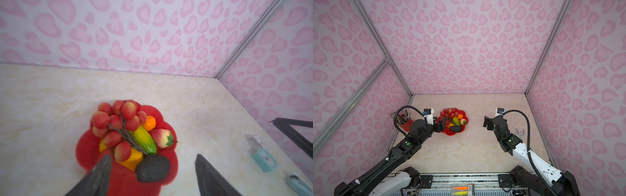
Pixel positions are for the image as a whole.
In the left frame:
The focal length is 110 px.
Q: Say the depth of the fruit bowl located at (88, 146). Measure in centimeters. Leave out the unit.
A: 26.4
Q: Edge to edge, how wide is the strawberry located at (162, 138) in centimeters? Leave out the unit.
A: 5.1
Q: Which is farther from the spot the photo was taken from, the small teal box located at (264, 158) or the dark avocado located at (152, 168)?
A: small teal box
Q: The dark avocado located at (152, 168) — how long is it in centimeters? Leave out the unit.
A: 8.4
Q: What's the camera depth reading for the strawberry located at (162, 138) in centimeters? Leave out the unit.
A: 30.2
